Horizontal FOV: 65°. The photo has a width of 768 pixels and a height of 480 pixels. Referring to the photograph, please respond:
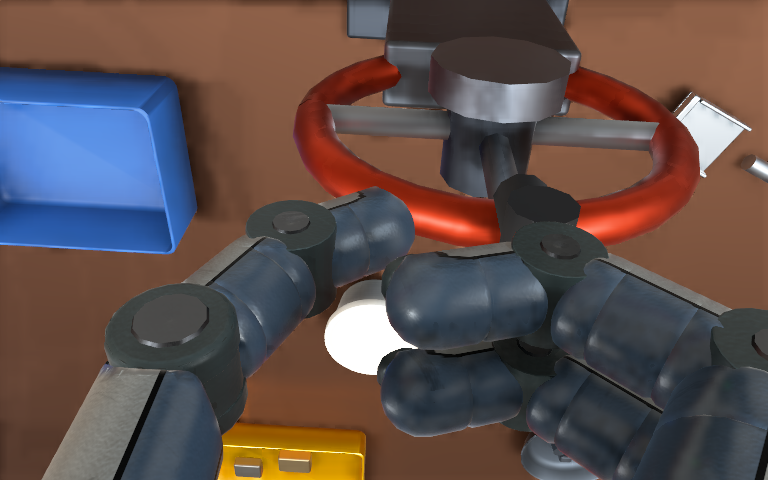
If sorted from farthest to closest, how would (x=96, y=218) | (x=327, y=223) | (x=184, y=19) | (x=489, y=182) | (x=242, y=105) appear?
(x=96, y=218) → (x=242, y=105) → (x=184, y=19) → (x=489, y=182) → (x=327, y=223)

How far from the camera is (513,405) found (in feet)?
0.306

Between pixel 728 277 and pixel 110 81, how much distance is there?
56.5 centimetres

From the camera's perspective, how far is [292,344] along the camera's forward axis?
64.5 cm

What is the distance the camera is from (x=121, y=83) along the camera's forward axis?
0.454m

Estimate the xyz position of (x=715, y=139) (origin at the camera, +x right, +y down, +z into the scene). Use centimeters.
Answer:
(26.2, -7.9, 47.5)

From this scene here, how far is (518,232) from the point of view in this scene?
0.088m

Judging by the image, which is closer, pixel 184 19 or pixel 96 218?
pixel 184 19

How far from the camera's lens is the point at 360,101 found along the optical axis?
0.480m

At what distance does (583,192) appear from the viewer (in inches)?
20.45

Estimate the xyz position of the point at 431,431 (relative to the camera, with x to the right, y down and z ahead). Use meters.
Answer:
(0.007, 0.029, 0.092)

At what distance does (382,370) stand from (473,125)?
146 millimetres

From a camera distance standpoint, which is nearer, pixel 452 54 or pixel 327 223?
pixel 327 223

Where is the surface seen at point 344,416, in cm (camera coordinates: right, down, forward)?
(-4.7, 20.9, 71.2)

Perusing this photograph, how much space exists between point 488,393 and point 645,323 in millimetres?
27

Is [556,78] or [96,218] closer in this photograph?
[556,78]

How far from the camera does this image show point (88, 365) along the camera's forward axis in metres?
0.679

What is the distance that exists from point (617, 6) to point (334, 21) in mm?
204

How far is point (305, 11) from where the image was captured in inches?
17.34

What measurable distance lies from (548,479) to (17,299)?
24.65 inches

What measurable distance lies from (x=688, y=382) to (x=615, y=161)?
467mm

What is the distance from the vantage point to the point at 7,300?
0.625 m

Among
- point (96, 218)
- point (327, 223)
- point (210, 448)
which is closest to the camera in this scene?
point (210, 448)
